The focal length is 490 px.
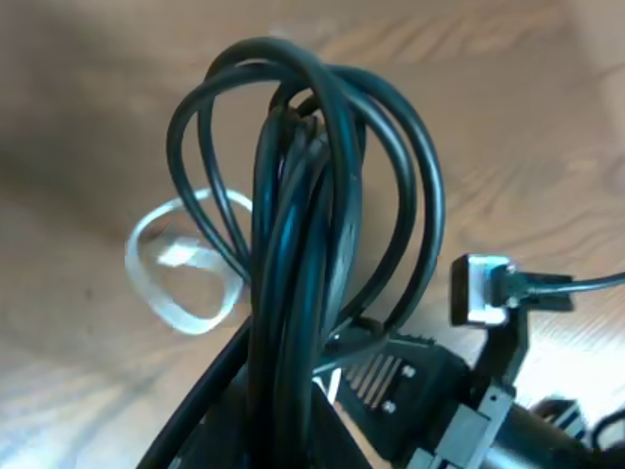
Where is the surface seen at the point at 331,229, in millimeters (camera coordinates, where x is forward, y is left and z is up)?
(85, -3, 1)

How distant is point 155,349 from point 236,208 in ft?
0.394

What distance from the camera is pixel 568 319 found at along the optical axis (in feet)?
1.908

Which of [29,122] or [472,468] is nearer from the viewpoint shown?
[472,468]

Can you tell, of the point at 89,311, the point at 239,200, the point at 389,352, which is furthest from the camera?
the point at 239,200

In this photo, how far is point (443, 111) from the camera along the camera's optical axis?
1.763ft

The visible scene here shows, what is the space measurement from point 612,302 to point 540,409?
20.5 centimetres

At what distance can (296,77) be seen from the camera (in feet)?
0.336

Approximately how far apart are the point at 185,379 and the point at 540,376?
0.388m

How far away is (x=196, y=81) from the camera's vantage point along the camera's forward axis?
379 millimetres

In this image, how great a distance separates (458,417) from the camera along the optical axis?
0.770 ft

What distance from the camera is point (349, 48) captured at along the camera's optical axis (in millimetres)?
480

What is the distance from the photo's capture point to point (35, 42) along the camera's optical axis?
0.316 meters

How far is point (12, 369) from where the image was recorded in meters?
0.272

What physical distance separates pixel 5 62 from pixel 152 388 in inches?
9.30

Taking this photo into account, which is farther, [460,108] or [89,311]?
[460,108]

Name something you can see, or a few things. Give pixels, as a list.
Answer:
- black cables (305,193)
- white cable (182,268)

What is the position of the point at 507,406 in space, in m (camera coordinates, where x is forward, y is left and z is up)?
(0.238, -0.092, -0.082)
